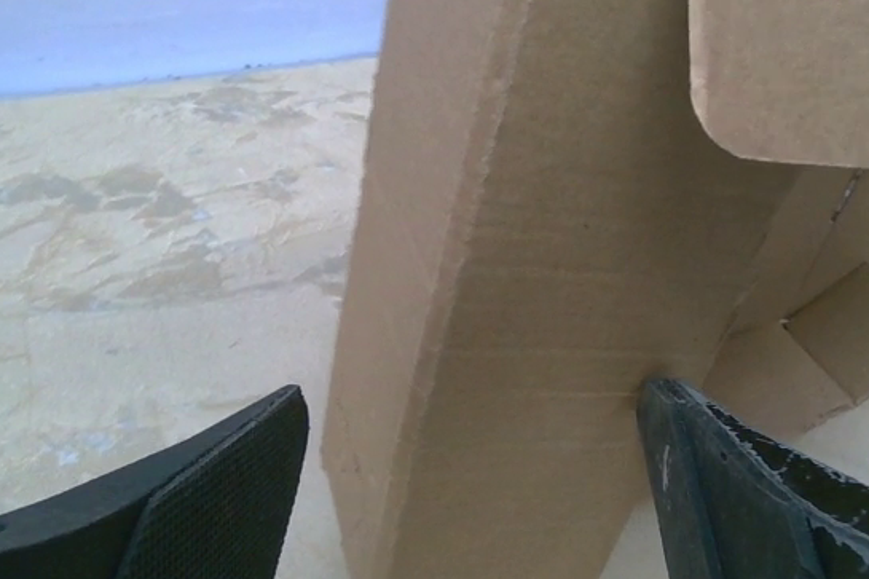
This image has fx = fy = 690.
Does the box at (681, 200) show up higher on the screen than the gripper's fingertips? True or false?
True.
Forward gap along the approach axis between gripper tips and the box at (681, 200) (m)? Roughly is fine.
0.01 m.
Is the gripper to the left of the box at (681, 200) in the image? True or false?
True.
